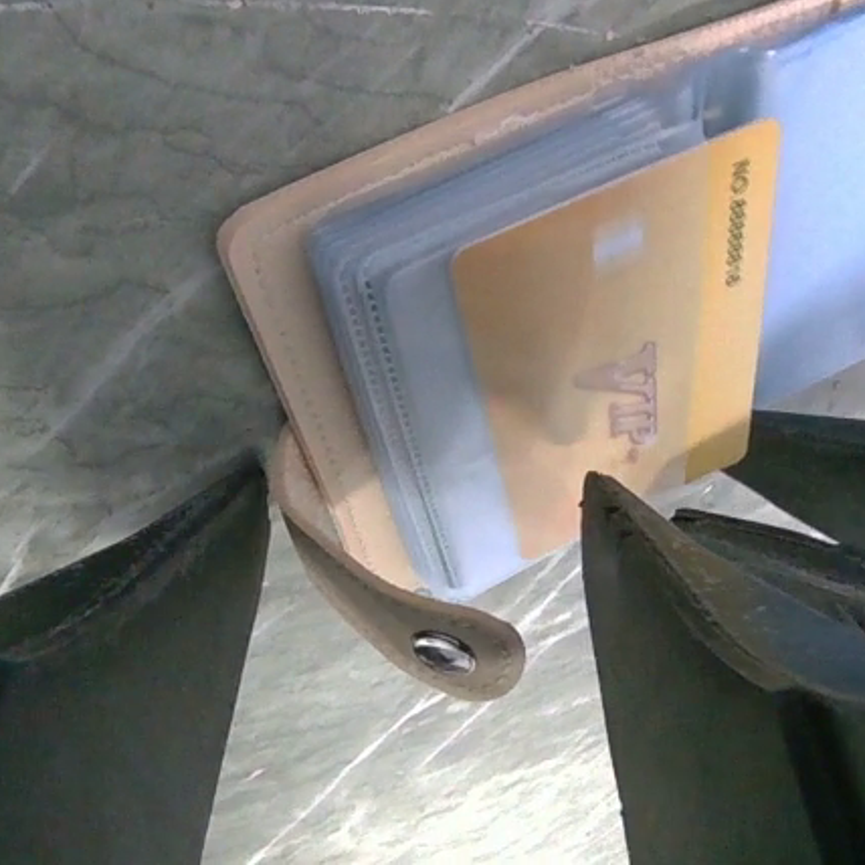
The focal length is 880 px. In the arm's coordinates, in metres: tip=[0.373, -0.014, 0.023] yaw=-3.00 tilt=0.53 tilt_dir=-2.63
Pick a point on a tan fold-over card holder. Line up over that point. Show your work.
Tan fold-over card holder: pixel (328, 490)
Going straight down, the gripper lands at: (416, 484)
Error right in the image ~ -0.013 m
Error up in the image ~ -0.002 m
Image right, in the arm's axes = (cos(yaw), sin(yaw)) = (cos(-3.00), sin(-3.00)) = (-0.990, -0.141)
Image up, in the arm's axes = (-sin(yaw), cos(yaw)) = (0.141, -0.990)
Move = error right * image right + error up * image up = -0.013 * (-0.990, -0.141) + (-0.002) * (0.141, -0.990) = (0.013, 0.004) m
Goal = tip + move = (0.373, -0.014) + (0.013, 0.004) = (0.386, -0.010) m
Distance to move = sqrt(0.013**2 + 0.004**2) = 0.014 m
Lined up to begin with (within 0.02 m)? 0.014 < 0.02, so yes
